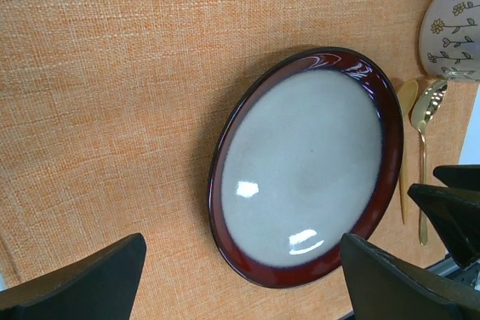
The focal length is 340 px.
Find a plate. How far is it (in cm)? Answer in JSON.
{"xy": [307, 158], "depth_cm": 27.5}
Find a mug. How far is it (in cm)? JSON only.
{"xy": [466, 44], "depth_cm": 26.9}
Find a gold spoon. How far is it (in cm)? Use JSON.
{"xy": [428, 103], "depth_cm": 33.1}
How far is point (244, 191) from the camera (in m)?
0.255
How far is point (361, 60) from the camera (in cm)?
25.1
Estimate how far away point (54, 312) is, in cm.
8.0
